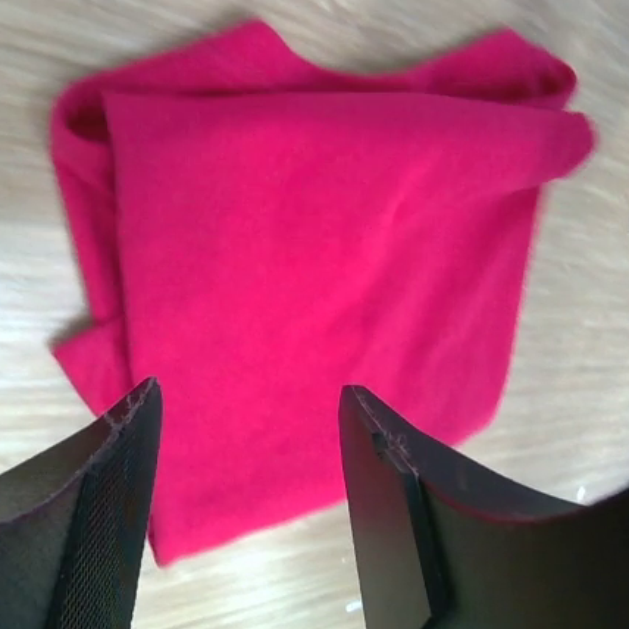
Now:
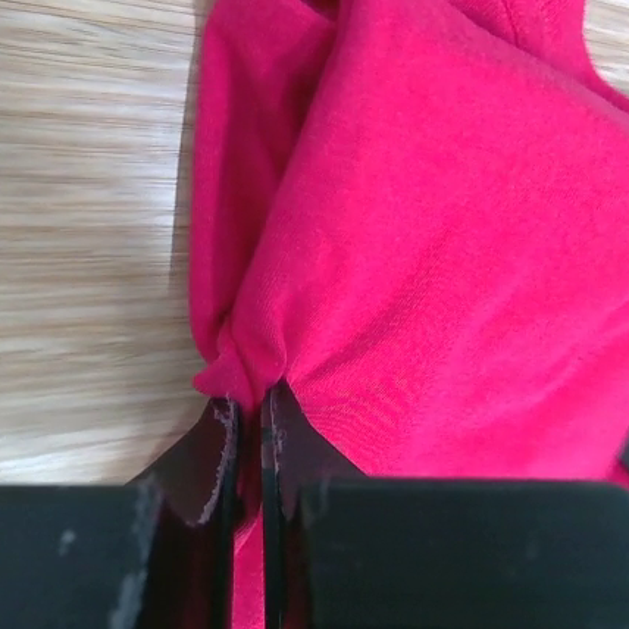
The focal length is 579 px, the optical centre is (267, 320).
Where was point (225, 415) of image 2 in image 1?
on the gripper
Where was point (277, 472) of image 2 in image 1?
on the gripper
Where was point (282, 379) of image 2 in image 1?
moved
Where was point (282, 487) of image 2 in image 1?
on the gripper
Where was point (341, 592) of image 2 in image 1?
on the gripper
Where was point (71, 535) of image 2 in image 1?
on the gripper
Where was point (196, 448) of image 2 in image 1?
on the gripper
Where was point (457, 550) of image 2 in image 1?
on the gripper
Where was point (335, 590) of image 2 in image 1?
on the gripper
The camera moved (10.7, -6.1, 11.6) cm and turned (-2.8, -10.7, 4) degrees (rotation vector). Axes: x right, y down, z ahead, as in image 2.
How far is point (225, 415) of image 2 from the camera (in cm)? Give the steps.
Match in image 1: it moves with the camera, so can't triangulate
Estimated depth: about 11.5 cm
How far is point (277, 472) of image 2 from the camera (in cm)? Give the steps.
Match in image 1: it moves with the camera, so can't triangulate
Estimated depth: about 8.6 cm
